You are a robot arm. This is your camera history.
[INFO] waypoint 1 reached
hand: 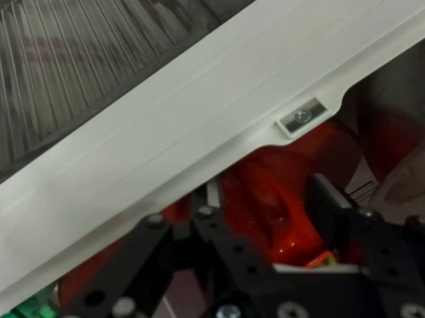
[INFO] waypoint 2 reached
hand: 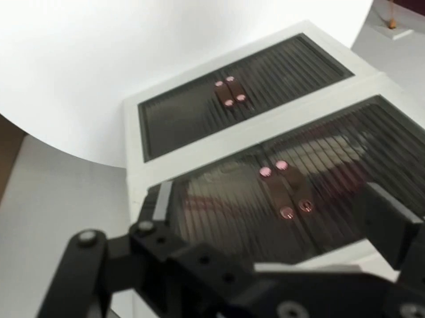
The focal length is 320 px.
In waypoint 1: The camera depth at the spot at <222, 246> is 97 mm.
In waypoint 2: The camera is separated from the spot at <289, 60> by 650 mm.
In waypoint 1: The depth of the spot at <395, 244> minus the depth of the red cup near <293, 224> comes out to -73 mm.
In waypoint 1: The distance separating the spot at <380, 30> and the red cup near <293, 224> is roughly 100 mm.
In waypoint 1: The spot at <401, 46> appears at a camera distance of 135 mm.
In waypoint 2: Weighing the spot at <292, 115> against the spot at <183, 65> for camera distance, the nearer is the spot at <292, 115>.
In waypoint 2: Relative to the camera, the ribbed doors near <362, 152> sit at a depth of 444 mm.
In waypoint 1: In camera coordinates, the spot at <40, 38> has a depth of 246 mm.
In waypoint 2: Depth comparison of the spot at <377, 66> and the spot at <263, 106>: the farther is the spot at <377, 66>.
